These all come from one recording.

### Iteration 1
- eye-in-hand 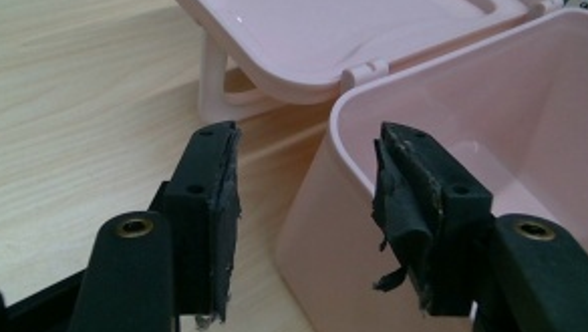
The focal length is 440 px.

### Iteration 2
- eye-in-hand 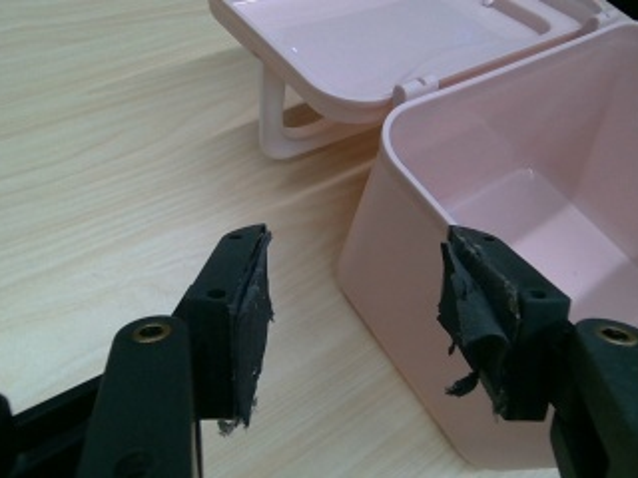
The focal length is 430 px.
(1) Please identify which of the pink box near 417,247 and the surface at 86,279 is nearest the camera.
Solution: The pink box near 417,247.
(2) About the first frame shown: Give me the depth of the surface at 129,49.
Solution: 32.3 centimetres.
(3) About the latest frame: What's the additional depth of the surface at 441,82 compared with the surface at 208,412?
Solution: 12.1 centimetres.
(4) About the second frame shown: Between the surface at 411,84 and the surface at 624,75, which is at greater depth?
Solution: The surface at 624,75.
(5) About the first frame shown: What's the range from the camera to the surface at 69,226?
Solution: 24.2 centimetres.
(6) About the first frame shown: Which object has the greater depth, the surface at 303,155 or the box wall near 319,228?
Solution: The surface at 303,155.
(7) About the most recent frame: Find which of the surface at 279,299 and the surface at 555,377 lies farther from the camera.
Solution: The surface at 279,299.
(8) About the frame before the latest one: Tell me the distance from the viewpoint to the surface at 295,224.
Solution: 21.6 centimetres.
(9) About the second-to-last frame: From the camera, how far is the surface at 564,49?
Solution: 27.3 centimetres.
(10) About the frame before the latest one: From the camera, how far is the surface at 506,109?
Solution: 31.0 centimetres.
